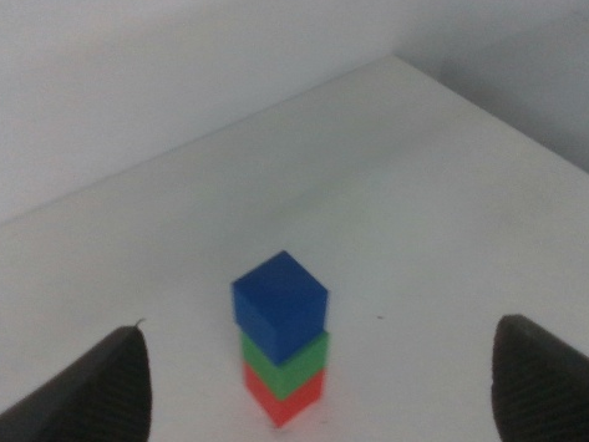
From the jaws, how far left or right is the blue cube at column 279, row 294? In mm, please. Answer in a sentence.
Laterally, the blue cube at column 279, row 294 lies away from the gripper tips by 20 mm left.
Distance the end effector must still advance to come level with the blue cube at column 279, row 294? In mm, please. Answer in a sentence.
The fingertips would come level with the blue cube at column 279, row 294 after a forward move of 241 mm.
